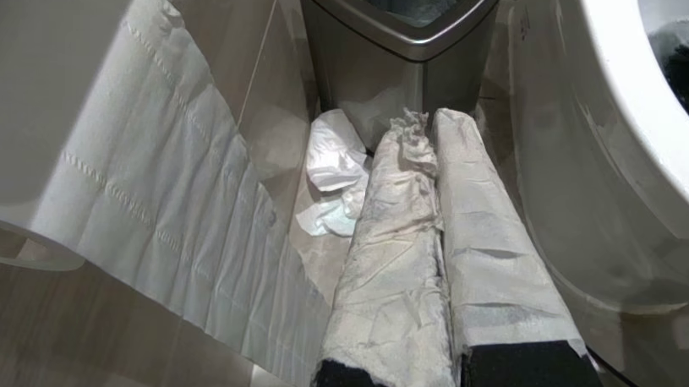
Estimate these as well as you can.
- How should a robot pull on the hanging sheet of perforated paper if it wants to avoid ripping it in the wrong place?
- Grip it softly and pull slowly, as thin paper tears easily along its perforations.
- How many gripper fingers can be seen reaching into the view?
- Two gripper fingers can be seen.
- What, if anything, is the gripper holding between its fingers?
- Nothing; its fingers are closed together
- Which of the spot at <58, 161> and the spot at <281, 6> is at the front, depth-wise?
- the spot at <58, 161>
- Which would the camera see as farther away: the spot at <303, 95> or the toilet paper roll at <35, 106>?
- the spot at <303, 95>
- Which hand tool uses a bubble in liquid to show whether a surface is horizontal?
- A spirit level
